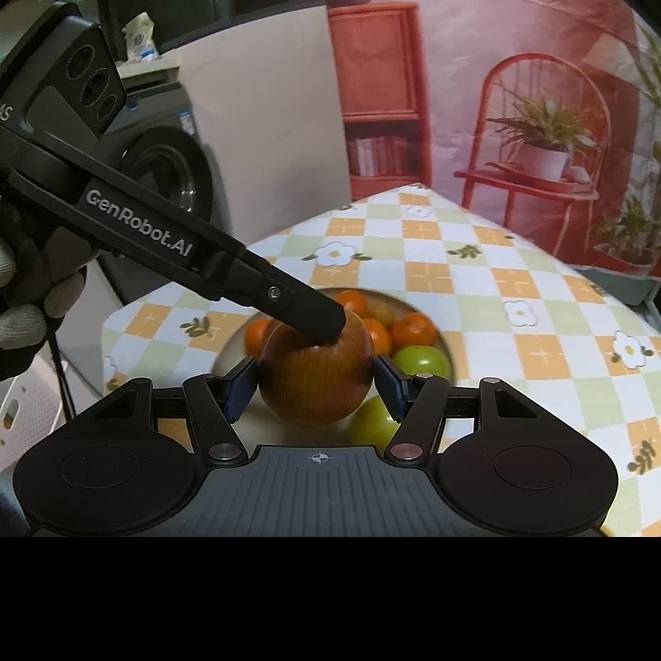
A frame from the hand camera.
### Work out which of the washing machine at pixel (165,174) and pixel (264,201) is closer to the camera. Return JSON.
{"value": "washing machine at pixel (165,174)"}

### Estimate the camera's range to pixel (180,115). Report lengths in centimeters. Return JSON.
{"value_cm": 95.7}

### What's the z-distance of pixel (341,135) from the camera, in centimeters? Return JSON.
{"value_cm": 97.6}

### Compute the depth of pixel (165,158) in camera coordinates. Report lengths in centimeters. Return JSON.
{"value_cm": 96.1}

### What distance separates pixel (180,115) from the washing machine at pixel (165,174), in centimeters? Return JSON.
{"value_cm": 24.0}

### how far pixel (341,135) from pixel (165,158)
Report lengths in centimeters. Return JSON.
{"value_cm": 64.2}

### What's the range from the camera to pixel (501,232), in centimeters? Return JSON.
{"value_cm": 40.2}

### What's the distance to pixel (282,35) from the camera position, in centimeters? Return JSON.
{"value_cm": 78.2}

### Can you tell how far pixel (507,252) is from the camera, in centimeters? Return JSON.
{"value_cm": 36.0}

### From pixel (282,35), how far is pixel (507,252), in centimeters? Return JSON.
{"value_cm": 99.0}

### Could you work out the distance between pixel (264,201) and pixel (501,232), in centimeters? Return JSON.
{"value_cm": 101.6}

